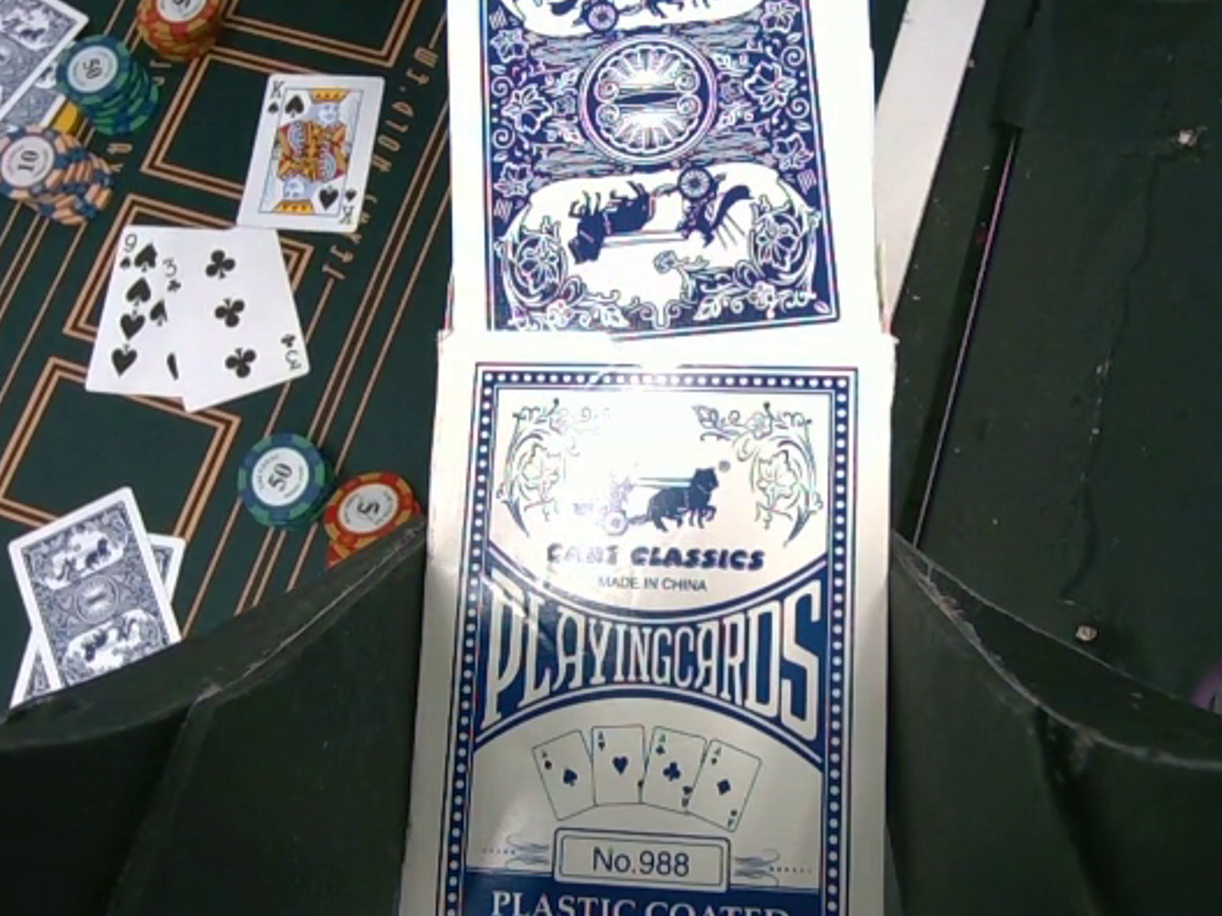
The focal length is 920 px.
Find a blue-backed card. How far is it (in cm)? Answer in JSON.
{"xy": [98, 608], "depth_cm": 41.7}
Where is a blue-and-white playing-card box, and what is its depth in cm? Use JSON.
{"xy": [650, 789], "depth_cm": 12.0}
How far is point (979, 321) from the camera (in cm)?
42.6
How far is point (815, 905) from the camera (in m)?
0.116
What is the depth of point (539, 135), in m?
0.143
